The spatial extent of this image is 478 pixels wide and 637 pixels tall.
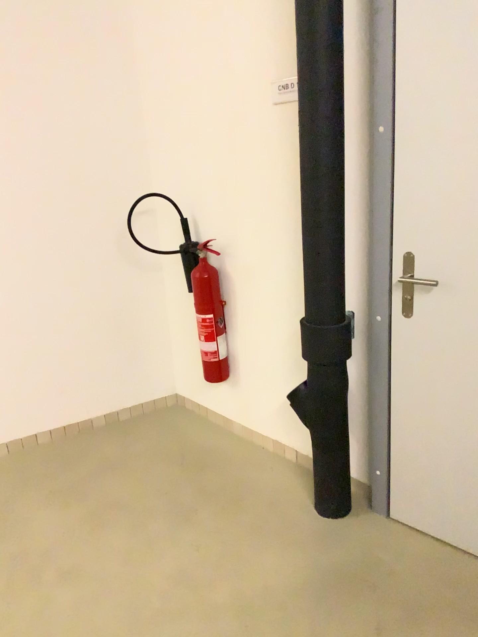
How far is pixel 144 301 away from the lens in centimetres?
299

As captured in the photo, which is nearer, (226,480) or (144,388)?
(226,480)

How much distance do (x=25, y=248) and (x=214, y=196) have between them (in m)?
0.98

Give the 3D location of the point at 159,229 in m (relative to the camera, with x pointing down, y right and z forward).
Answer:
(-0.46, -0.43, 2.91)

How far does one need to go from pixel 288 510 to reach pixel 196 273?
1146 mm

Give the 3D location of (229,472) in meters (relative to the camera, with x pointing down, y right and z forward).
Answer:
(0.77, -0.04, 2.51)

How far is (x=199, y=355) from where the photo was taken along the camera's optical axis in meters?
2.66

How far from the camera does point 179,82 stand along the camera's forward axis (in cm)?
249

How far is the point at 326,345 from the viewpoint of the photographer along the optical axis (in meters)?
1.93

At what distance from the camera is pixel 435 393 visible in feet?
5.99

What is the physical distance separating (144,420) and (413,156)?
2116 mm

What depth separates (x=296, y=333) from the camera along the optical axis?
2.33m

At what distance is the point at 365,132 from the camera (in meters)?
1.85

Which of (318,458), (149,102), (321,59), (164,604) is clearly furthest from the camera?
(149,102)

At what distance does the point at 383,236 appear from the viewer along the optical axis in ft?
5.99

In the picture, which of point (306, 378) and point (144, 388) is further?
point (144, 388)

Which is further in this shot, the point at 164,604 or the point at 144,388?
the point at 144,388

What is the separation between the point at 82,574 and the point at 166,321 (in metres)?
1.43

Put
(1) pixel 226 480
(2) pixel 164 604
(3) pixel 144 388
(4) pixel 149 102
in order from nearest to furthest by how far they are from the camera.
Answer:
(2) pixel 164 604 → (1) pixel 226 480 → (4) pixel 149 102 → (3) pixel 144 388

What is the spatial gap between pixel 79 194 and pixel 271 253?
3.57ft

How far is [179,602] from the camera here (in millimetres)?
1811

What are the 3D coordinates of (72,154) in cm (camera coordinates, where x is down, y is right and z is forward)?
(-79, -83, 265)

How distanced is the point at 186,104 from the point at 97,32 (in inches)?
23.7
